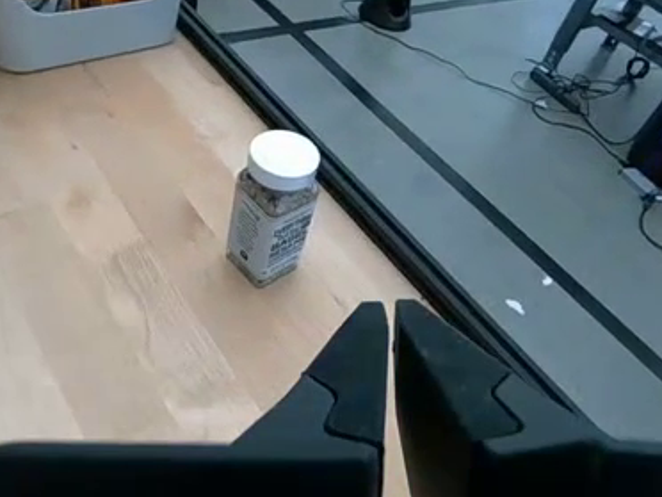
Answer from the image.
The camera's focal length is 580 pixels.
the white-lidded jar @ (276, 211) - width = 5.2 centimeters
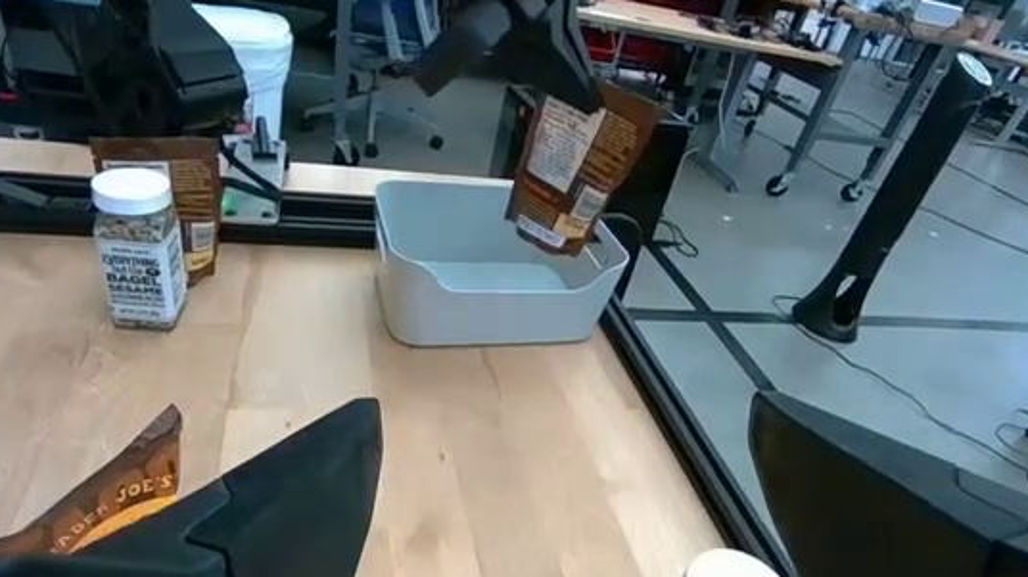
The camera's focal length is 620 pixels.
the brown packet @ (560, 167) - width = 7.3 centimeters
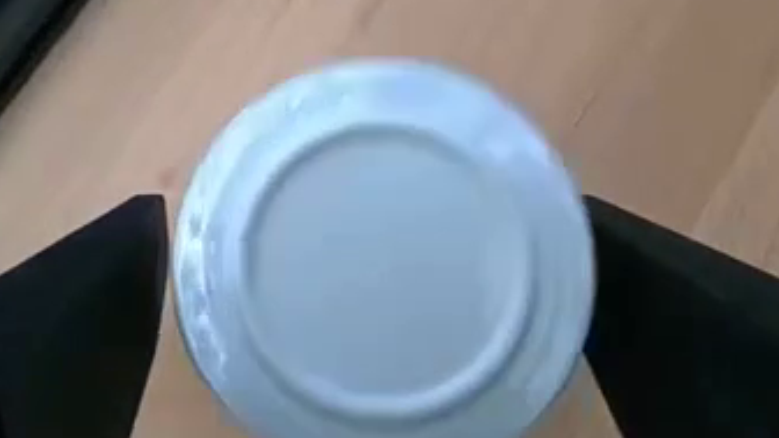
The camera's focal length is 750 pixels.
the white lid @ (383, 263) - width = 4.3 centimeters
